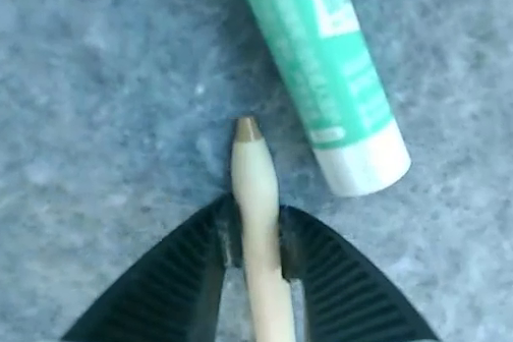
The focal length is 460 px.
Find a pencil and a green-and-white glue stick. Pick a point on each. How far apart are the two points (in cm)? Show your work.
Pencil: at (251, 158), depth: about 10.9 cm
Green-and-white glue stick: at (301, 24), depth: about 9.0 cm
Gap across the image: about 3.0 cm
Depth gap = 10.9 - 9.0 = 1.9 cm
Distance = sqrt(gap across the image^2 + depth gap^2) = sqrt(3.0^2 + 1.9^2) = 3.6 cm
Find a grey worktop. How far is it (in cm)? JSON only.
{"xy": [72, 35], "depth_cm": 10.3}
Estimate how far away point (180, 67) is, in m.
0.11
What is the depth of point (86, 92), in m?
0.11
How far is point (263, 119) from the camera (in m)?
0.11
